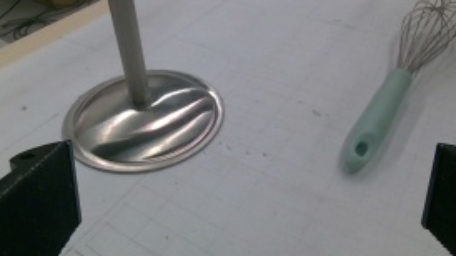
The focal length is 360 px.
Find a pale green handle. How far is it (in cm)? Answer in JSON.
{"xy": [368, 133], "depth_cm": 27.8}
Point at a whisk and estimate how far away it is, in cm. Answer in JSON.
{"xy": [433, 24], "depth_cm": 45.7}
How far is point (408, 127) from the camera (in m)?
0.314
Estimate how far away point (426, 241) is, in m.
0.233
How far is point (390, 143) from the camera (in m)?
0.300
